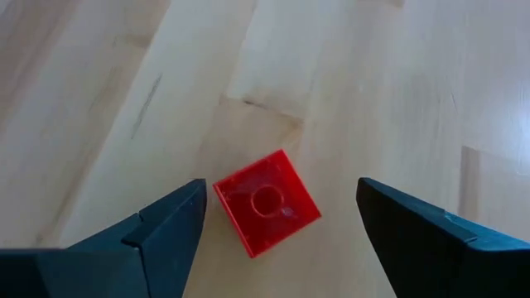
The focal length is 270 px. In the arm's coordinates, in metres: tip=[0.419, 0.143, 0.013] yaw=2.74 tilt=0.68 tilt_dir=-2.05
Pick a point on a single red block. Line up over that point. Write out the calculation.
Single red block: pixel (267, 204)
Spot straight below the gripper: (290, 193)
Gap right in the picture ≈ -0.009 m
Gap up in the picture ≈ -0.004 m
Picture right, in the arm's axes = (cos(yaw), sin(yaw)) = (cos(2.74), sin(2.74)) = (-0.920, 0.391)
Picture up, in the arm's axes = (-sin(yaw), cos(yaw)) = (-0.391, -0.920)
Move = gap right · picture right + gap up · picture up = -0.009 · (-0.920, 0.391) + (-0.004) · (-0.391, -0.920) = (0.010, 0.000) m
New position = tip + move = (0.419, 0.143) + (0.010, 0.000) = (0.429, 0.143) m
Distance to move = √(0.010² + 0.000²) = 0.010 m
Lined up before moving (within 0.02 m)? 0.010 < 0.02, so yes
